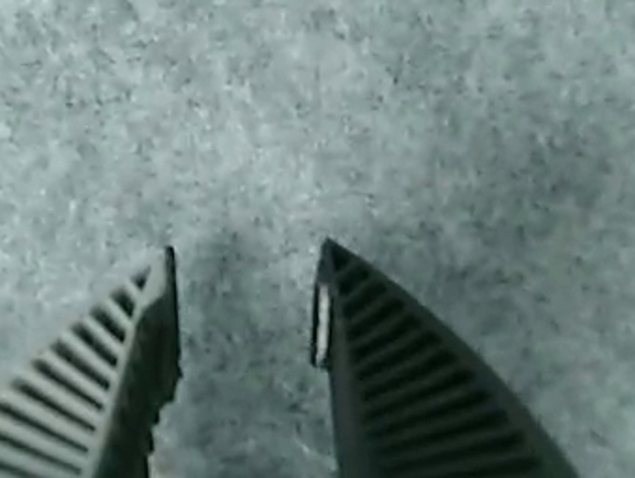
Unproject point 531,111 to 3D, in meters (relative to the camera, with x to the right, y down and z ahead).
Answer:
(0.037, -0.022, 0.150)

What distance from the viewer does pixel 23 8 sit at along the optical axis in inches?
5.11

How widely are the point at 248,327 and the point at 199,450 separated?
0.022 meters

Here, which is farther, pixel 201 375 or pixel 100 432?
pixel 201 375

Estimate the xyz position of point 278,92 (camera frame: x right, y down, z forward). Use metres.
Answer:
(-0.006, -0.024, 0.140)

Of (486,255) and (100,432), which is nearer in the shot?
(100,432)

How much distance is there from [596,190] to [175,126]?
0.075m

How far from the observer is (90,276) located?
137mm

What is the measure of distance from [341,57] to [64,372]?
71 mm

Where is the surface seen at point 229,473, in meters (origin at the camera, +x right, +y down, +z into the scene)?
(-0.015, 0.039, 0.146)

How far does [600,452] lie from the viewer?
0.530 feet

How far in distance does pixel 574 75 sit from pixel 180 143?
0.069 m

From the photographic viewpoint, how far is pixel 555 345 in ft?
0.515

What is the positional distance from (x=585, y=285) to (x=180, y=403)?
0.074m

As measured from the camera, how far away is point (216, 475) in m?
0.146

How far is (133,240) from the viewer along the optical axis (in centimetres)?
13.7

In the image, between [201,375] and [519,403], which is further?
[201,375]

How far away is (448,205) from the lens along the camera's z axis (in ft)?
0.489

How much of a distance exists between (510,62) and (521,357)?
0.052m

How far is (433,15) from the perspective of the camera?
0.474 ft

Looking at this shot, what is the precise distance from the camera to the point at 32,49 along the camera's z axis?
5.14 inches
